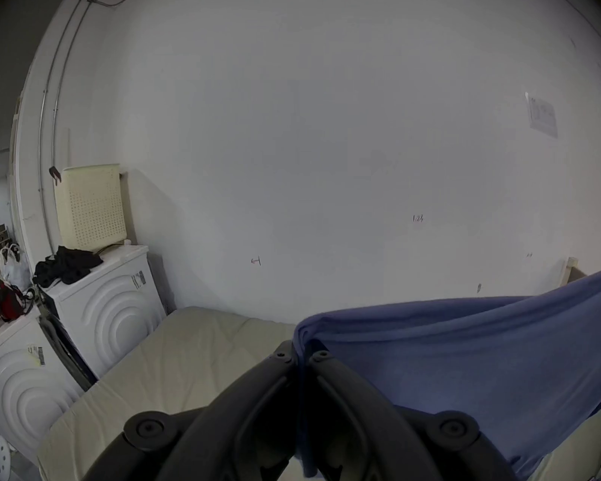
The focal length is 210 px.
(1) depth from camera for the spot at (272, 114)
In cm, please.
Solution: 71.8
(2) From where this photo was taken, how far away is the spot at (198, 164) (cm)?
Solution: 85.1
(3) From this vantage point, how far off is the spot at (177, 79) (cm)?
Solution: 75.0
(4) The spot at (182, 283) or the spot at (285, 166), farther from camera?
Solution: spot at (182, 283)
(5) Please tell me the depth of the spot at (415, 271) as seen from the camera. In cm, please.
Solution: 74.7
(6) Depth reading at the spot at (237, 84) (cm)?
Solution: 70.7
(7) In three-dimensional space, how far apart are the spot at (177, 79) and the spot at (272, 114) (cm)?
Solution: 60.1
